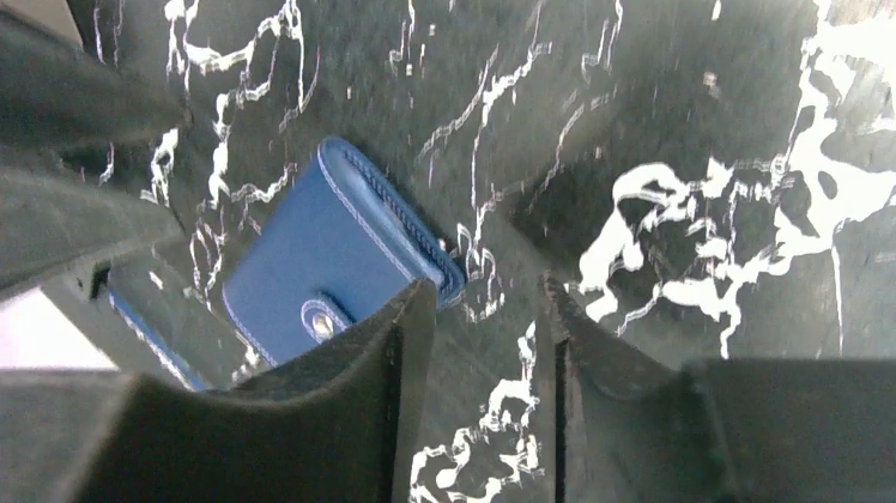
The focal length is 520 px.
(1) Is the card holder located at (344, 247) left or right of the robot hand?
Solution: left
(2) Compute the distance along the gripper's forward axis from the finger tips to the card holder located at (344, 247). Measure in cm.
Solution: 3.9cm
